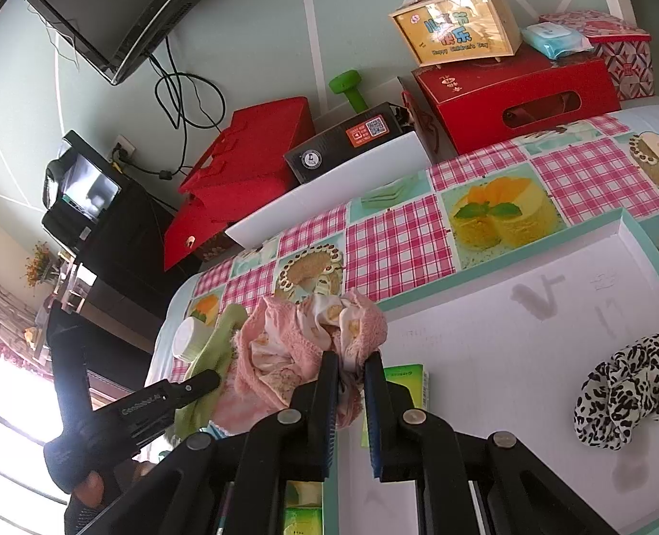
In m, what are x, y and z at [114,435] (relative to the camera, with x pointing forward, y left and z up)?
(0.123, 0.135, -0.100)

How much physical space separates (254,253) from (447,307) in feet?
1.13

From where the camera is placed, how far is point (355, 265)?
1.098ft

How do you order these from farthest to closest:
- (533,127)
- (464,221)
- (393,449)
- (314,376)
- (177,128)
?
(177,128), (533,127), (464,221), (314,376), (393,449)

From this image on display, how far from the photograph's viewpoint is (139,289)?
0.69 metres

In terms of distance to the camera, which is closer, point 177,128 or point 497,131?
point 497,131

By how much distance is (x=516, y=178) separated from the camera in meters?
0.26

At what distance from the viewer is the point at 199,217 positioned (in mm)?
652

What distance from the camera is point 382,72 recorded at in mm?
545

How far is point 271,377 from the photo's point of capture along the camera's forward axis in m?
0.12

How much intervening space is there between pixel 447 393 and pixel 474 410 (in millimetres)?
26

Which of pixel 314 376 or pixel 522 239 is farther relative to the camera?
pixel 522 239

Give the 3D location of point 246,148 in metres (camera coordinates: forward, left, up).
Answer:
(0.526, 0.162, 0.231)

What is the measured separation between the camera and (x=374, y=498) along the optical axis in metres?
0.17

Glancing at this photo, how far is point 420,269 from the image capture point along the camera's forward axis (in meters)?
0.28

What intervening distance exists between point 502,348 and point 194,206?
0.72 meters

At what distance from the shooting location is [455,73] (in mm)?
397

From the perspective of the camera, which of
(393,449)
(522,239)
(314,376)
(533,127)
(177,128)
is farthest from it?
(177,128)

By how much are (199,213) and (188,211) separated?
74 millimetres

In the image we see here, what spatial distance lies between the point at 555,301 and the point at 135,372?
955mm

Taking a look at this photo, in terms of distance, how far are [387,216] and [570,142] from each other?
0.25m

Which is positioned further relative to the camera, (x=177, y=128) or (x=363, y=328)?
(x=177, y=128)

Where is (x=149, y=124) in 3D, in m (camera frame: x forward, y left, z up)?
(0.678, 0.535, 0.427)
